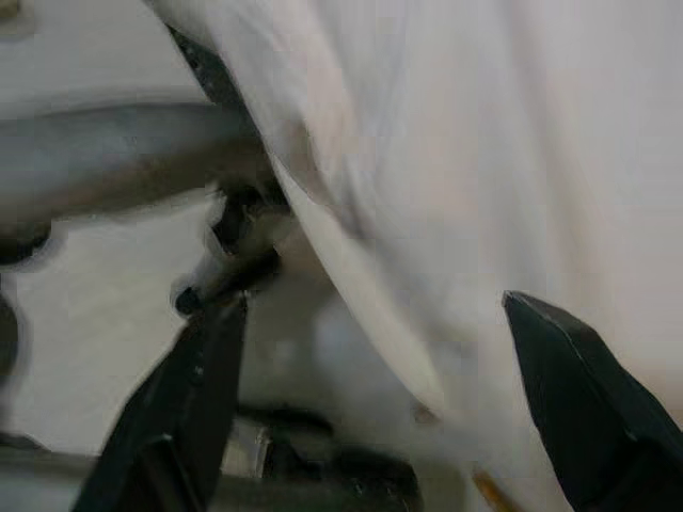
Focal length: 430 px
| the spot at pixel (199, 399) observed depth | 0.076 meters |
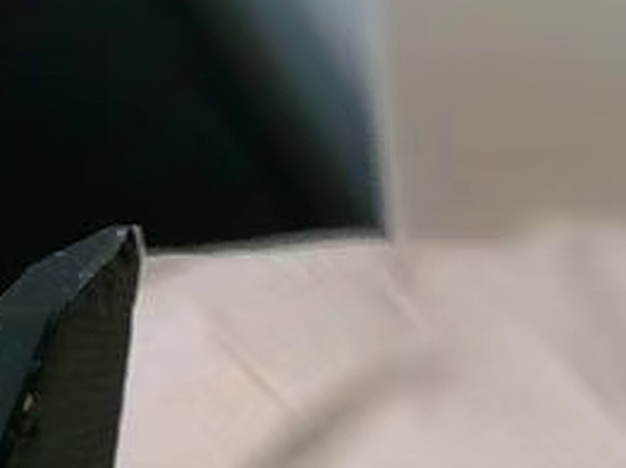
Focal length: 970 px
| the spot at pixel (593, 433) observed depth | 0.236 meters |
